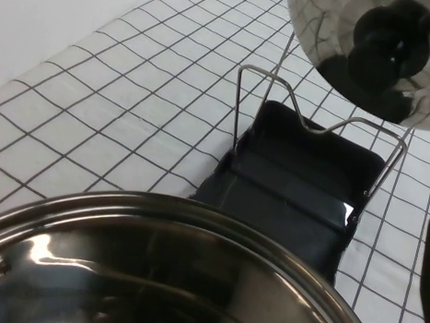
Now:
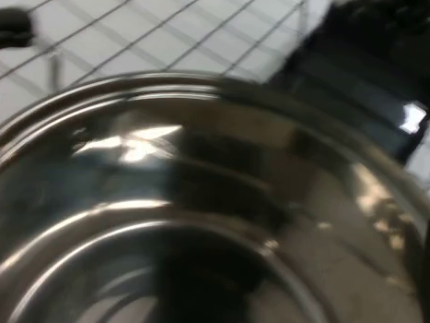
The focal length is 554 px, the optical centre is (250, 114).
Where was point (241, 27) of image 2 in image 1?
[179, 130]
